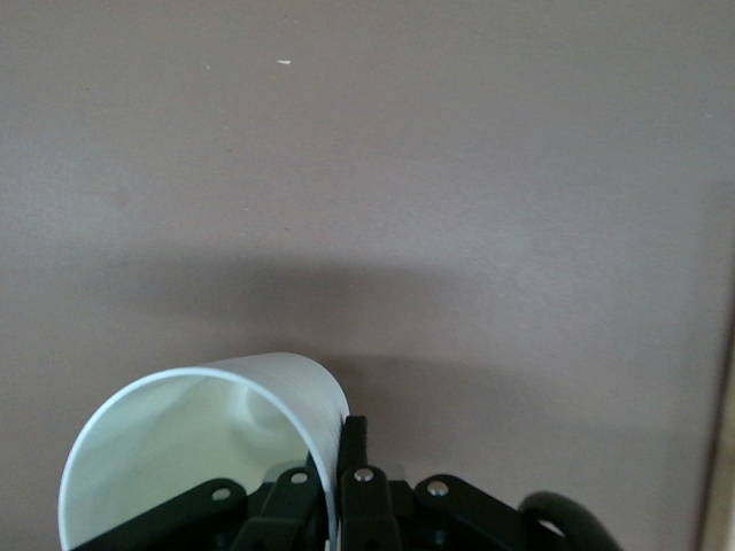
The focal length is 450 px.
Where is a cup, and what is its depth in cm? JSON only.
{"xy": [238, 418], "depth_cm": 19.9}
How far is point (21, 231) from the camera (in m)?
0.231
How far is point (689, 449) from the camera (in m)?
0.202
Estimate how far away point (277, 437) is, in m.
0.202
